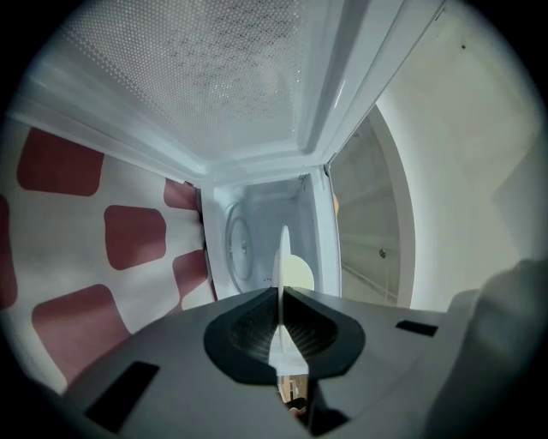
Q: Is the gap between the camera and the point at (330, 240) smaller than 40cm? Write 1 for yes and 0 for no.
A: 1
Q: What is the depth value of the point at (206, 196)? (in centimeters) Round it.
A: approximately 22cm
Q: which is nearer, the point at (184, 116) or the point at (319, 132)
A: the point at (184, 116)
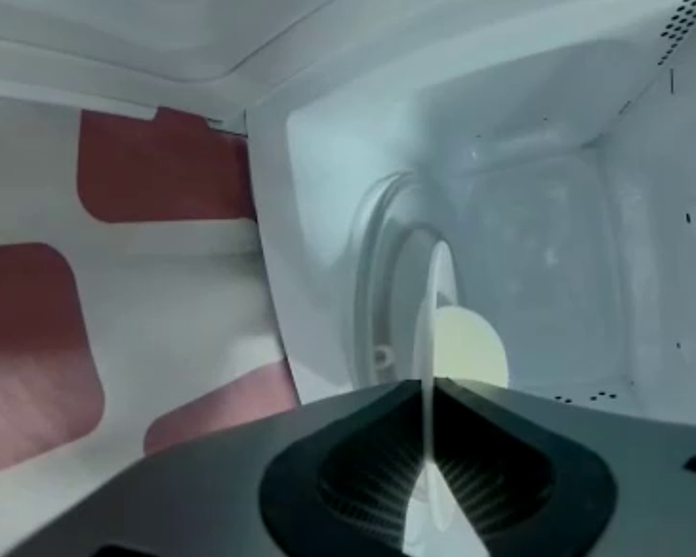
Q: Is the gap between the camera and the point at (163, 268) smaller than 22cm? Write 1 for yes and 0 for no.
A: 1
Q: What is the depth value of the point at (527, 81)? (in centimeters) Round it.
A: approximately 13cm
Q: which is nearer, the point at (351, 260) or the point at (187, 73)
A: the point at (187, 73)
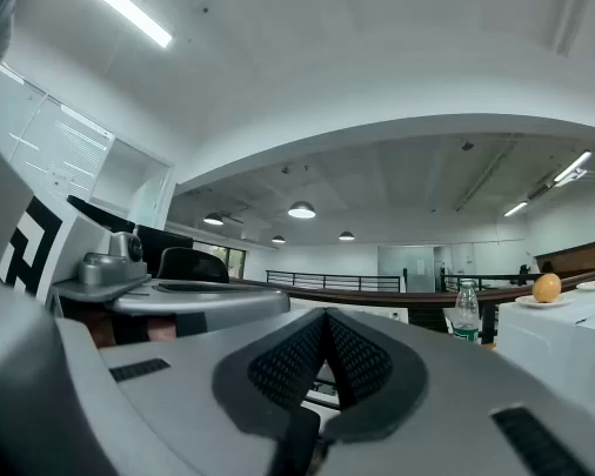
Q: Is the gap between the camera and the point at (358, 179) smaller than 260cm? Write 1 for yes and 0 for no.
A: 0
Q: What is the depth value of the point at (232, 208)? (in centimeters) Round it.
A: approximately 497cm
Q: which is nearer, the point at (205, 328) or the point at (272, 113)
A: the point at (205, 328)
